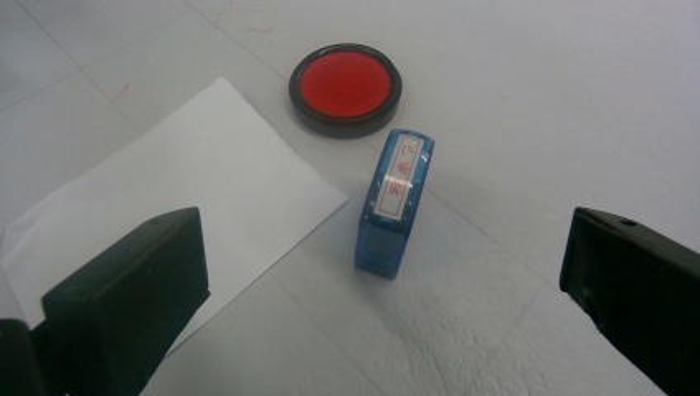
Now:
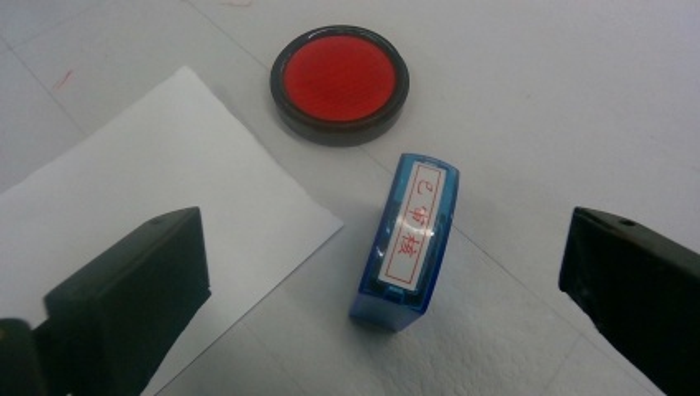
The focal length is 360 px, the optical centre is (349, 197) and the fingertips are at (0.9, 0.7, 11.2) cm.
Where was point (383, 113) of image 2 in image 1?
[380, 110]
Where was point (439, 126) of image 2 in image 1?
[428, 121]
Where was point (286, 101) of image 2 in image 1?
[302, 102]
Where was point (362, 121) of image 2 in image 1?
[363, 116]
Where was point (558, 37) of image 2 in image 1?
[528, 49]
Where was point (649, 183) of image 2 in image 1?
[604, 164]
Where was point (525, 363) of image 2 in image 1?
[499, 304]
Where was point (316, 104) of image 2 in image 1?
[326, 104]
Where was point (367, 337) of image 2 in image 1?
[369, 283]
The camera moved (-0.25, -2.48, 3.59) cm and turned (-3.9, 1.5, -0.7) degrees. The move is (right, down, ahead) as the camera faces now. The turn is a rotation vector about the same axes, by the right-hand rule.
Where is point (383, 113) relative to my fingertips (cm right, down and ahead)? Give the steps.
In image 1: (380, 110)
Lens distortion: small
With the camera's turn undone = (380, 110) rotated by (3.9, -1.5, 0.7) degrees = (372, 84)
Shift in y = 84 − 113 = -29 px
Pixels from centre = 84 − 197 = -113 px
Depth = (focal length × move down − pixels from centre × move ahead) / shift = (360 × (-2.48) − (-113) × 3.59) / (-29) = (-892.8 − (-405.67)) / (-29) = -487.13 / (-29) = 16.8 cm
Right of the camera = (x − centre x) × depth / focal length = (383 − 349) × 16.8 / 360 = 1.6 cm
Down from the camera = (y − centre y) × depth / focal length = (113 − 197) × 16.8 / 360 = -3.9 cm
Offset = (right, down, depth) − fingertips = (1.6, -3.9, 16.8) − (0.9, 0.7, 11.2) = (0.7, -4.6, 5.6) cm
Would the fingertips close on that exact spot? no
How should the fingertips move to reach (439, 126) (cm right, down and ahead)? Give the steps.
In image 1: (428, 121)
Lens distortion: small
With the camera's turn undone = (428, 121) rotated by (3.9, -1.5, 0.7) degrees = (420, 96)
Shift in y = 96 − 126 = -30 px
Pixels from centre = 96 − 197 = -101 px
Depth = (focal length × move down − pixels from centre × move ahead) / shift = (360 × (-2.48) − (-101) × 3.59) / (-30) = (-892.8 − (-362.59)) / (-30) = -530.21 / (-30) = 17.7 cm
Right of the camera = (x − centre x) × depth / focal length = (439 − 349) × 17.7 / 360 = 4.4 cm
Down from the camera = (y − centre y) × depth / focal length = (126 − 197) × 17.7 / 360 = -3.5 cm
Offset = (right, down, depth) − fingertips = (4.4, -3.5, 17.7) − (0.9, 0.7, 11.2) = (3.5, -4.2, 6.5) cm
Would the fingertips close on that exact spot? no
